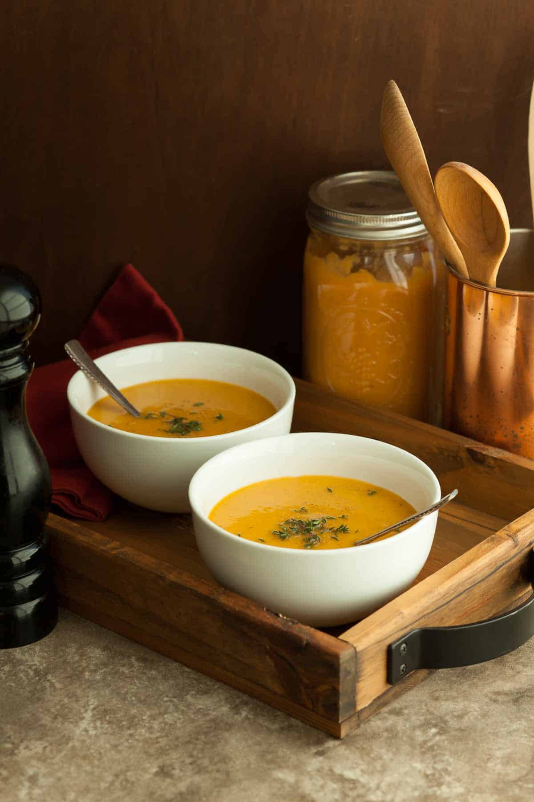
Seen from the camera, the tray wooden plank @ 204,624 lies at a depth of 36.7 in.
For the white bowl of soup @ 314,524, the width is 5.9 in.
The direct distance between the tray wooden plank @ 204,624 and the glass mason jar @ 372,296 works out to 13.1 in.
The glass mason jar measures 4.2 in across.
The tray wooden plank @ 204,624 has a width of 2.0 in.
